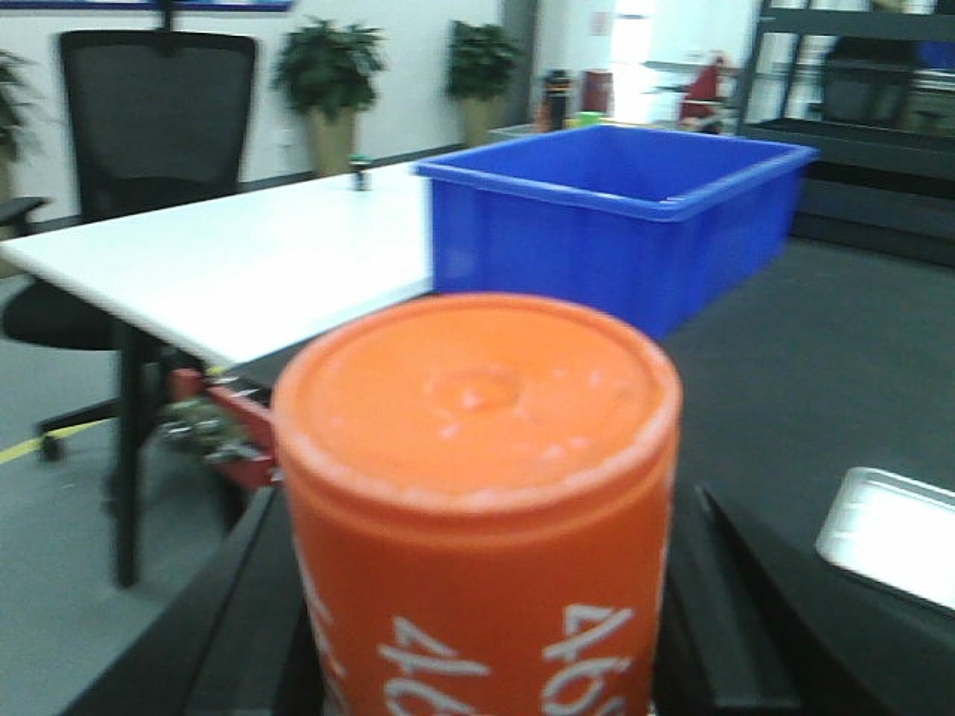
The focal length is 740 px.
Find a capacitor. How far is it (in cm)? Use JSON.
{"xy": [478, 494], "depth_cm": 6.6}
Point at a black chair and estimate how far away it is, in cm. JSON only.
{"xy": [142, 134], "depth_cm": 185.6}
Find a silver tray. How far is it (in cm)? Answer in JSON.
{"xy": [896, 539], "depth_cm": 55.2}
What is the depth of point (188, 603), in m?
0.081
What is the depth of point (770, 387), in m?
0.770
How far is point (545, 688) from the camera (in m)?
0.075
